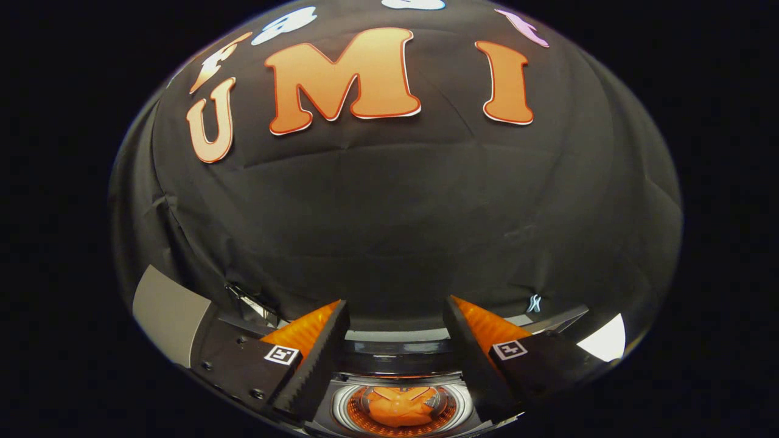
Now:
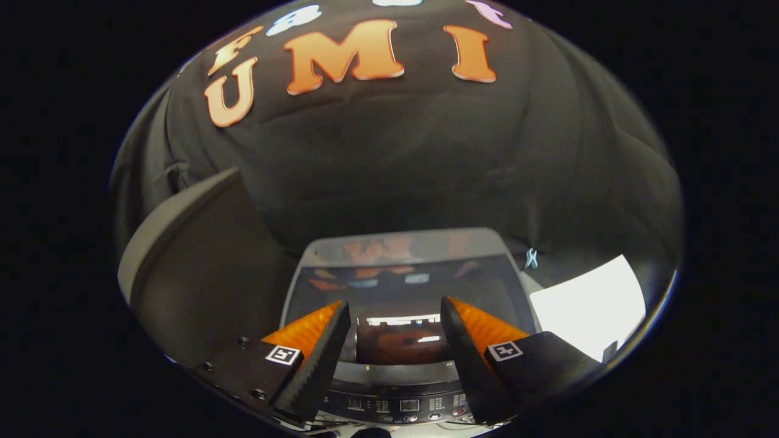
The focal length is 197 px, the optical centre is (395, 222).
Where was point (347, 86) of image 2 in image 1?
[345, 128]
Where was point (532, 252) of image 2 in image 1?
[536, 297]
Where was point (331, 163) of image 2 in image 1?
[328, 224]
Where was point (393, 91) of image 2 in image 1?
[404, 140]
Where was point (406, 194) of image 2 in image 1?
[413, 259]
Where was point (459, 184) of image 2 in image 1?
[472, 248]
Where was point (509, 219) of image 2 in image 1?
[518, 274]
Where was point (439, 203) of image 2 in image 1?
[448, 266]
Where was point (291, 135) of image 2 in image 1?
[281, 186]
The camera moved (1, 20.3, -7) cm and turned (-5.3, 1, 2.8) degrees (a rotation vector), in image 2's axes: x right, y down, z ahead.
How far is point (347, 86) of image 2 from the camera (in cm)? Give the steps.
Same point in image 1: (345, 128)
Lens distortion: too large to triangulate
Estimated depth ≈ 46.8 cm
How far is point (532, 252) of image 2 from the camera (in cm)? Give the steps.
Same point in image 1: (536, 297)
Lens distortion: too large to triangulate
Estimated depth ≈ 106.1 cm
